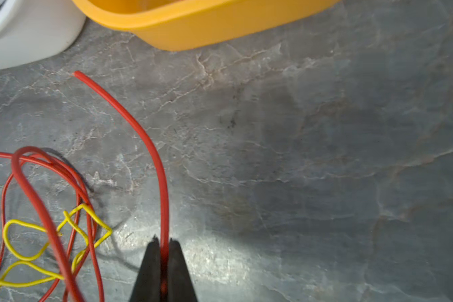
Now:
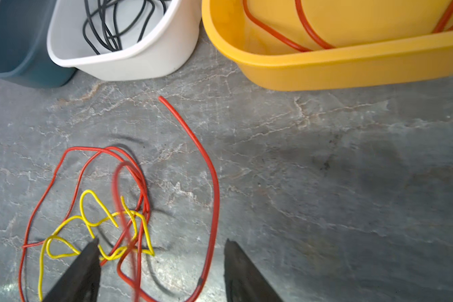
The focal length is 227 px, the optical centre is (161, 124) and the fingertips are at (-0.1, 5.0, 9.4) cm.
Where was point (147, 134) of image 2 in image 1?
[55, 124]
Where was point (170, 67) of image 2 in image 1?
[62, 41]
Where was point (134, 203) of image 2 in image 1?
[56, 204]
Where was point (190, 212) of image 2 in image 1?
[113, 201]
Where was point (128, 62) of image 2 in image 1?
[0, 44]
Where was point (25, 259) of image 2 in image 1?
out of view
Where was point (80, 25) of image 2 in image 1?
out of view
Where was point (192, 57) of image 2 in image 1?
[87, 24]
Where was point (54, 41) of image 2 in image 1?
out of view
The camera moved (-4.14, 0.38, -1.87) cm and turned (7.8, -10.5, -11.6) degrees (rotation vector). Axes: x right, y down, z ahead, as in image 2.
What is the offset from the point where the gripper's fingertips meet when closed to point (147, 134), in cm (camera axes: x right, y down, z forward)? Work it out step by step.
In image 1: (55, 124)
Lens distortion: small
With the camera's turn undone = (55, 124) rotated by (-7.8, 10.5, 11.6) degrees = (101, 138)
Disparity in x = 101 - 147 = -46 px
Pixels from centre = 101 - 161 = -60 px
Depth = (focal length × move right - pixels from centre × move ahead) / disparity = (227 × (-4.14) - (-60) × (-1.87)) / (-46) = (-939.78 - 112.2) / (-46) = -1051.98 / (-46) = 22.9 cm
Right of the camera = (x - centre x) × depth / focal length = (147 - 161) × 22.9 / 227 = -1.4 cm
Down from the camera = (y - centre y) × depth / focal length = (134 - 124) × 22.9 / 227 = 1.0 cm
Offset = (right, down, depth) - fingertips = (-1.4, 1.0, 22.9) - (-0.1, 5.0, 9.4) = (-1.3, -4.0, 13.5) cm
Would the fingertips close on that exact spot? no
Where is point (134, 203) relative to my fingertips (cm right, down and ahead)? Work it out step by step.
In image 1: (56, 204)
Lens distortion: small
With the camera's turn undone = (56, 204) rotated by (-7.8, 10.5, 11.6) degrees = (83, 215)
Disparity in x = 83 - 134 = -51 px
Pixels from centre = 83 - 161 = -78 px
Depth = (focal length × move right - pixels from centre × move ahead) / disparity = (227 × (-4.14) - (-78) × (-1.87)) / (-51) = (-939.78 - 145.86) / (-51) = -1085.64 / (-51) = 21.3 cm
Right of the camera ≈ -2.5 cm
Down from the camera ≈ 6.9 cm
Offset = (right, down, depth) - fingertips = (-2.5, 6.9, 21.3) - (-0.1, 5.0, 9.4) = (-2.4, 1.9, 11.9) cm
Would the fingertips close on that exact spot? no
